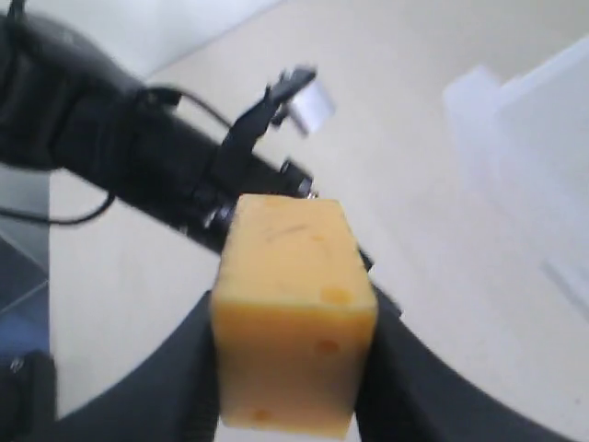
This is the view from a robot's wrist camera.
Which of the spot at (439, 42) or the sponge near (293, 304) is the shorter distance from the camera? the sponge near (293, 304)
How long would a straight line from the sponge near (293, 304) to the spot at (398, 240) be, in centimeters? 33.2 cm
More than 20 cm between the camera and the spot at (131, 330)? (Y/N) Y
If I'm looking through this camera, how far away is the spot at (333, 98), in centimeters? 57.0 cm
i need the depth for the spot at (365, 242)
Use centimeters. 42.0 cm
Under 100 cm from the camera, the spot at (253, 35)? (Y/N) Y
